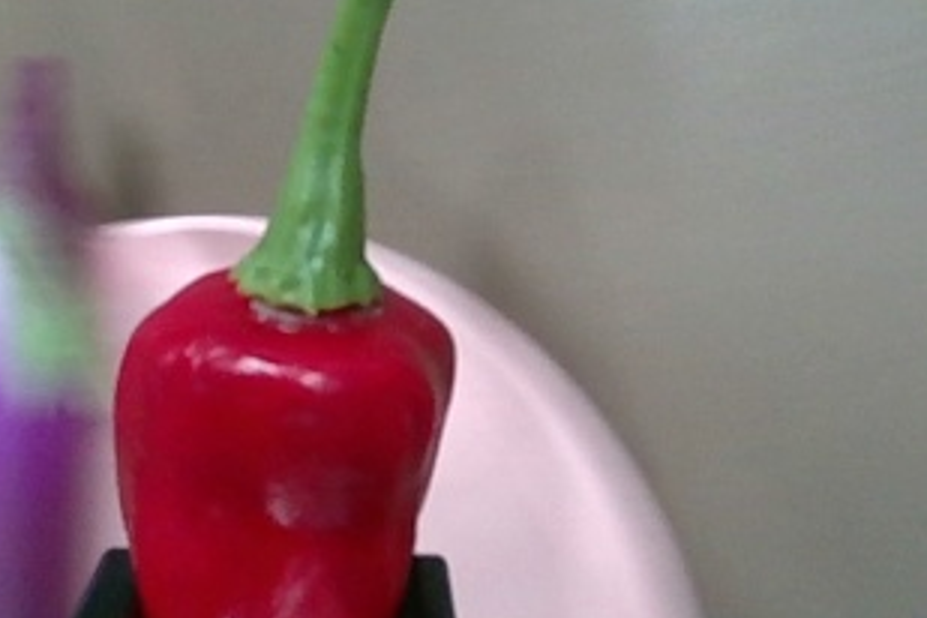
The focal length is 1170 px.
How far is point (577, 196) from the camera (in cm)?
24.7
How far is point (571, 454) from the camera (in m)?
0.230
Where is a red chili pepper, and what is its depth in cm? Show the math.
Pixel: (286, 385)
Opposite edges: (115, 417), (442, 419)
Apparent size = sqrt((442 - 115)^2 + (419 - 417)^2) = 327 px
Physical size: about 3.9 cm
Depth = focal length * physical size / apparent size = 1170 * 3.9 / 327 = 14.0 cm
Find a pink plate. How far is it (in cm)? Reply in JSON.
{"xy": [547, 520], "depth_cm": 23.9}
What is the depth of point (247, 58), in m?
0.273
